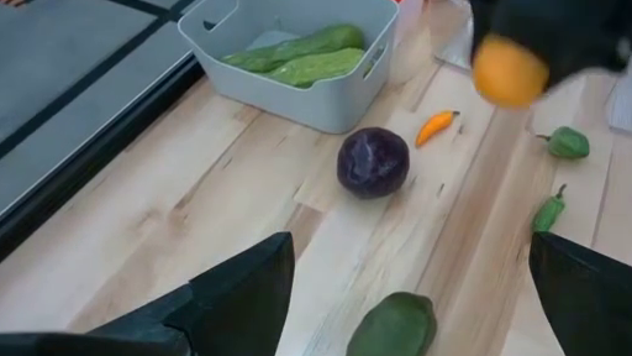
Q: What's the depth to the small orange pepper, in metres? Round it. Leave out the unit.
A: 0.41
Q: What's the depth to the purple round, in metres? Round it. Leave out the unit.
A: 0.33
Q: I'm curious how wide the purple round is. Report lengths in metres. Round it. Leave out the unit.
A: 0.06
